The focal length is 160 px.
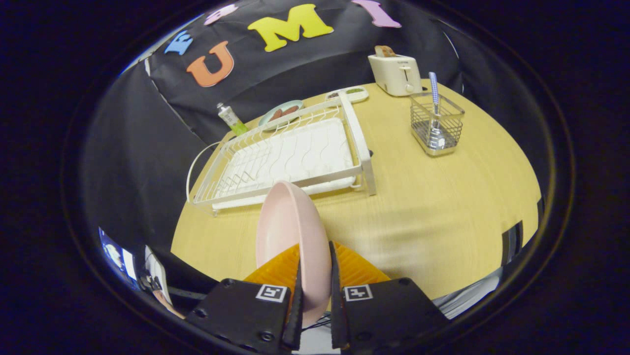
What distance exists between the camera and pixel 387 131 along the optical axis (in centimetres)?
35.2

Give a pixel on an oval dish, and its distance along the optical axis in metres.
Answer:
(356, 95), 0.506 metres

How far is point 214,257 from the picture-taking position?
0.276 meters

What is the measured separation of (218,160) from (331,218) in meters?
0.378

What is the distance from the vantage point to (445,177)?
0.715 feet

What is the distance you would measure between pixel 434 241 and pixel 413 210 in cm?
6.9

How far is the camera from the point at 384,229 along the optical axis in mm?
203

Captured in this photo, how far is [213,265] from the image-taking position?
0.858ft

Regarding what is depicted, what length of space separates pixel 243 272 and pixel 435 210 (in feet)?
1.204

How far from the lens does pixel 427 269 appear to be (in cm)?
13.5

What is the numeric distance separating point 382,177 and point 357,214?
0.093 m

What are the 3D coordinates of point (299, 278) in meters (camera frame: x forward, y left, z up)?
(0.077, 0.010, -0.069)

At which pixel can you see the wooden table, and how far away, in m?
(443, 207), 0.187 m

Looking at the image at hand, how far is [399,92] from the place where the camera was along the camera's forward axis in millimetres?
385

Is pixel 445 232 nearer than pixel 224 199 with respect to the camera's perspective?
Yes

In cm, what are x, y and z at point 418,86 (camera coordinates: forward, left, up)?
(33.0, -32.2, 33.4)

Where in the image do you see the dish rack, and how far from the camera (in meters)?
(290, 158), 0.386 meters

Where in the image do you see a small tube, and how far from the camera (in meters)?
(230, 118), 0.538 meters

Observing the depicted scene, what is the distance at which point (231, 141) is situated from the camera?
1.532 feet

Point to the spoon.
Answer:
[434,105]

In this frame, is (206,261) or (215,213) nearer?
(206,261)

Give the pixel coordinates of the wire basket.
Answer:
(437,124)
